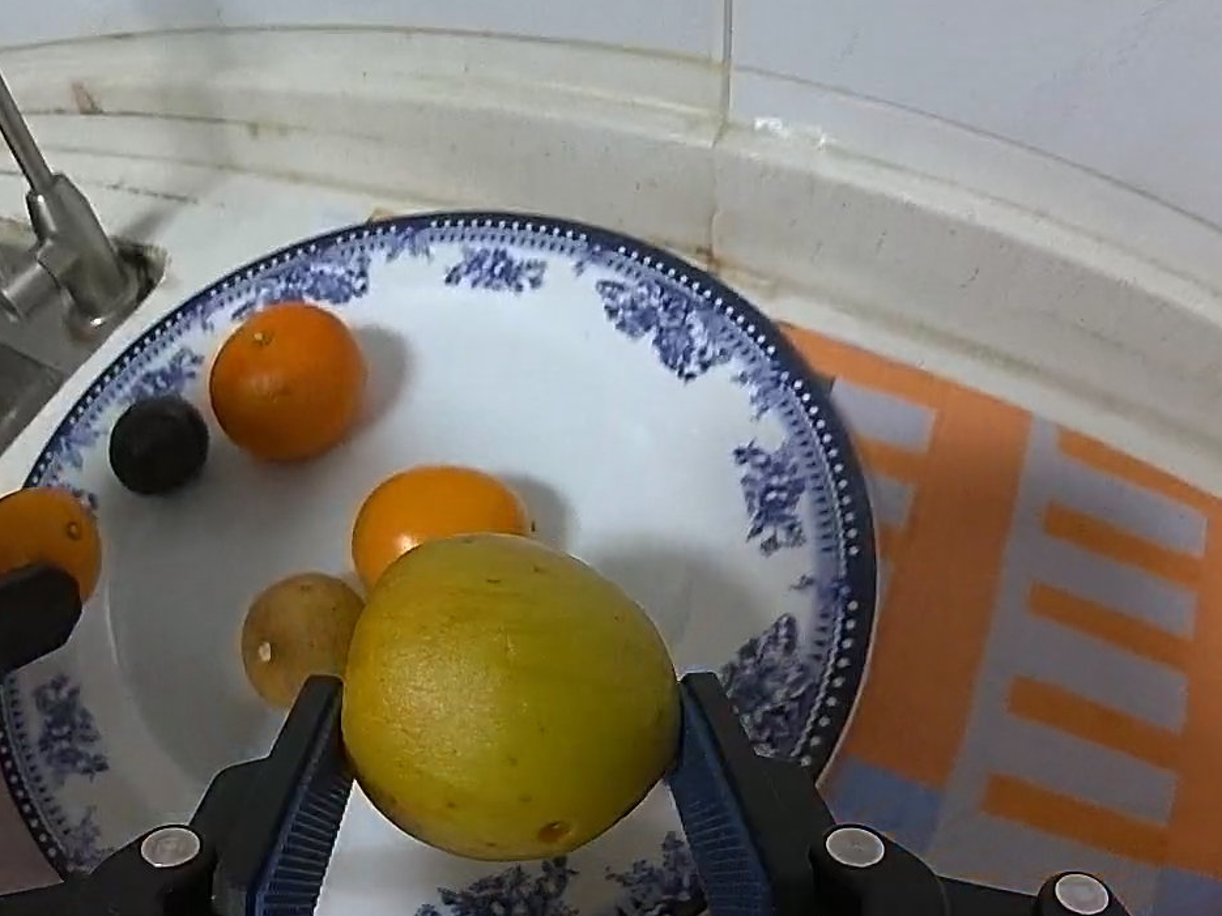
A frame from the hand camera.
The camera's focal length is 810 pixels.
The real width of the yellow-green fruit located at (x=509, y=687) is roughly 4.4 cm.
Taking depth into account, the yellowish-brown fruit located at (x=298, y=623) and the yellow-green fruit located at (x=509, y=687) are 7.1 cm apart.
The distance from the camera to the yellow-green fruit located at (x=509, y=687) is 9.5 cm.
